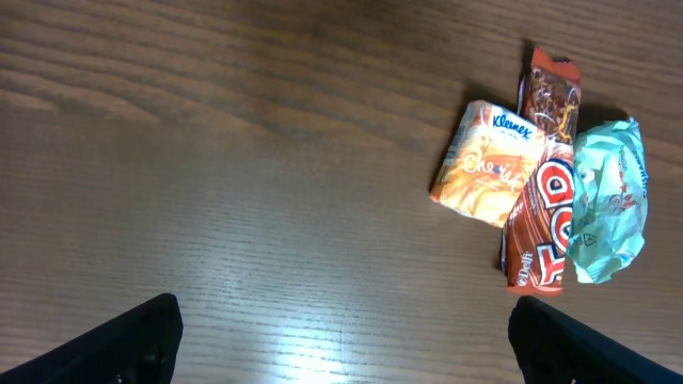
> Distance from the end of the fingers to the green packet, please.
0.239 m
